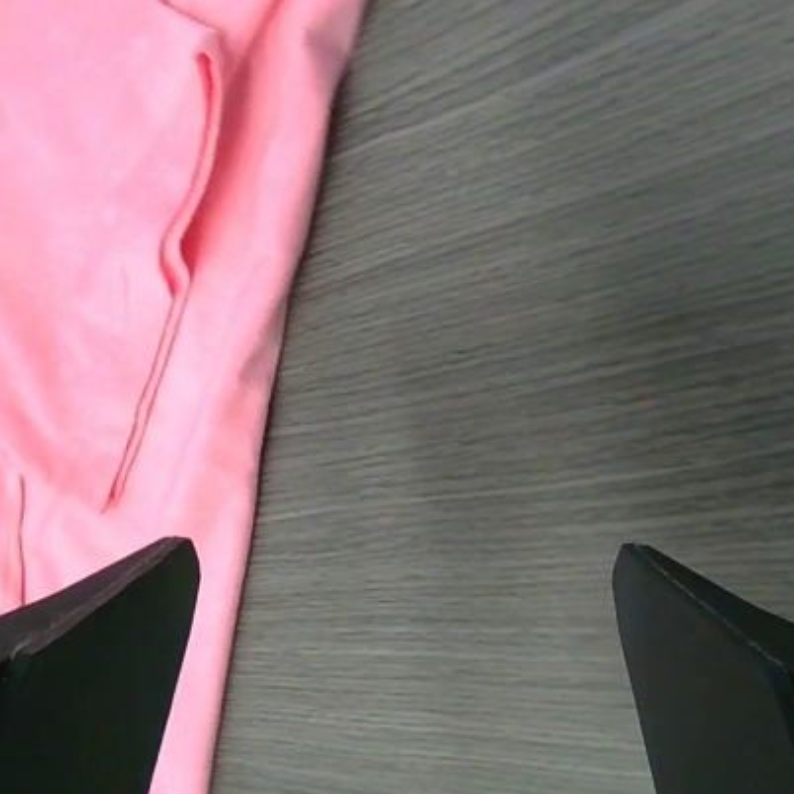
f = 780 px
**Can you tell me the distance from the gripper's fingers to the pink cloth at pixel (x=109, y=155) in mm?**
200 millimetres

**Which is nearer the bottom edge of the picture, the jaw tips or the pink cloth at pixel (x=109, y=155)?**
the jaw tips

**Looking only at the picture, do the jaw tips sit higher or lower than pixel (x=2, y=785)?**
higher

